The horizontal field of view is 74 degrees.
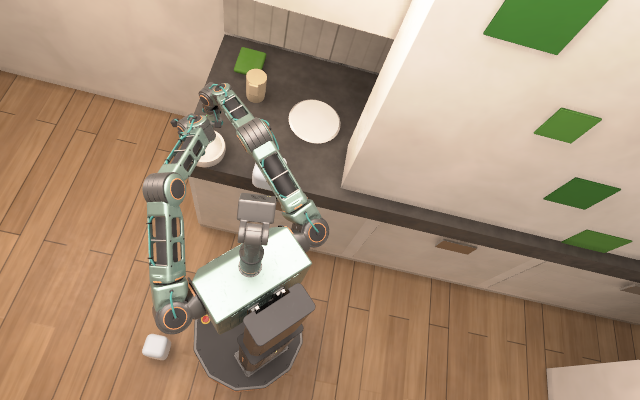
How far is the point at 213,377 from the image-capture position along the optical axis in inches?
80.98

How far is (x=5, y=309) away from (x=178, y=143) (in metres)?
1.729

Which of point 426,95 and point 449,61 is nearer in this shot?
point 449,61

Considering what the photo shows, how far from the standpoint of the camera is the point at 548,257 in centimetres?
201.3

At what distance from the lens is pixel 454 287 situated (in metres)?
2.757

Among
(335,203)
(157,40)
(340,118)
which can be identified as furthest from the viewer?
(157,40)

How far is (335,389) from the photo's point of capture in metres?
2.369

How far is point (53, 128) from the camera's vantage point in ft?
8.947

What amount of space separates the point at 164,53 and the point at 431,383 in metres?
2.462

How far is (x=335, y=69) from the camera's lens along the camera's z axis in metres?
2.172

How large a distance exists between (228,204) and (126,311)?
0.859 metres

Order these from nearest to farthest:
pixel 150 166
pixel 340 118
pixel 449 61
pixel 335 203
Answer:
pixel 449 61, pixel 335 203, pixel 340 118, pixel 150 166

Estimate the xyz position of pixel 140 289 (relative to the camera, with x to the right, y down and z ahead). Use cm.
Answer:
(-102.5, 51.1, 240.8)

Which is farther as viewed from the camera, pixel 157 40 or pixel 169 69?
pixel 169 69

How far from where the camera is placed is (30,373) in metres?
2.145

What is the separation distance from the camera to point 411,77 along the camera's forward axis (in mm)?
1224

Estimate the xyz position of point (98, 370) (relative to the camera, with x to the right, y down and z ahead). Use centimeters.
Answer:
(-115.7, 89.1, 220.4)

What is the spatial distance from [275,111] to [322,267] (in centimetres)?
109.4

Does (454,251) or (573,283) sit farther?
(573,283)

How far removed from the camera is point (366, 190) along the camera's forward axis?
1863mm

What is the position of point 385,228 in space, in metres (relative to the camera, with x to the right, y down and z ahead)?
(0.330, 0.144, 2.127)

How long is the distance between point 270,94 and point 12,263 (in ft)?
5.689

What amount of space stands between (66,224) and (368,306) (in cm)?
186.9
